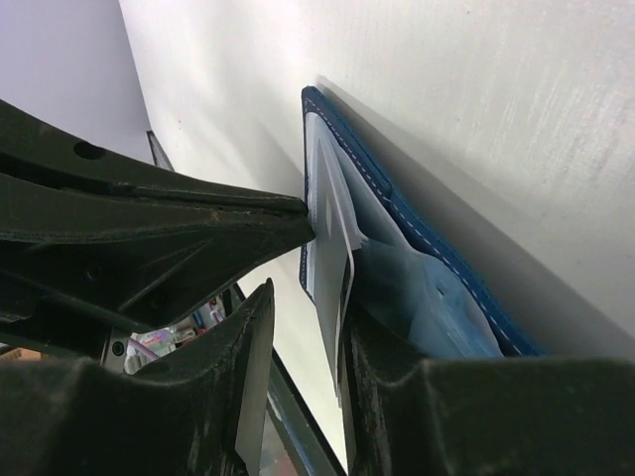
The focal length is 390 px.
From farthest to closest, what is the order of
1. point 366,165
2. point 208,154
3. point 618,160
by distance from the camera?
1. point 208,154
2. point 366,165
3. point 618,160

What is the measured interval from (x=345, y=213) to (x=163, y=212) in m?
0.06

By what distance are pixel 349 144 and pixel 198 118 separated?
8.81 inches

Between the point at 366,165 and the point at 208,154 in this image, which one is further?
the point at 208,154

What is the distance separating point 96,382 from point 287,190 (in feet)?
0.50

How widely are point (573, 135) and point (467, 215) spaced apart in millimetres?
30

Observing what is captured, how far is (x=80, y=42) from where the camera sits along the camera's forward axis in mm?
542

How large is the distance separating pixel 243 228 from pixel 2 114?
0.08 meters

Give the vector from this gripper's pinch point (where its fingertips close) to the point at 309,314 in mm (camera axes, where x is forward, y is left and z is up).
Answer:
(62, 0, -21)

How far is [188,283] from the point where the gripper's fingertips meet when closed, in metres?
0.05

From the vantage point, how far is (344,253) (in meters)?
0.12

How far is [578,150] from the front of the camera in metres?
0.06

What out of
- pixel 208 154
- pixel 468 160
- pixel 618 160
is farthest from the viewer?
pixel 208 154

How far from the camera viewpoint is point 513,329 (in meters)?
0.08

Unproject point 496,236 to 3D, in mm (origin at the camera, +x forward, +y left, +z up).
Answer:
(84, -38, 1)

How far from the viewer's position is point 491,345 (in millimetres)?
78

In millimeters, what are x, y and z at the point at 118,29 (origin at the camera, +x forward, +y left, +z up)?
(555, 291, 304)

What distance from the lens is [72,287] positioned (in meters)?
0.13

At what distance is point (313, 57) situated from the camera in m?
0.13

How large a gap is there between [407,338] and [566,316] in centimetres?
3.9

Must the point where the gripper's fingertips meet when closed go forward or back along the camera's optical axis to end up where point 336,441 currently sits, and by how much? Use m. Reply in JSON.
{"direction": "forward", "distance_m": 0.091}

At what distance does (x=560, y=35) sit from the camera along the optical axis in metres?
0.06

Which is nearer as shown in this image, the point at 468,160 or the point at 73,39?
the point at 468,160

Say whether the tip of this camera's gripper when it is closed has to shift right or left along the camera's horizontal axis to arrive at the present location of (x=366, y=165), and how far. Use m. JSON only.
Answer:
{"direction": "right", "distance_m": 0.019}

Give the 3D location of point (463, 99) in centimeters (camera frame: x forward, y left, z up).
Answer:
(8.1, -3.0, 2.9)

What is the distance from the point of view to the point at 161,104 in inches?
17.37

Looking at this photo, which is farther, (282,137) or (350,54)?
(282,137)
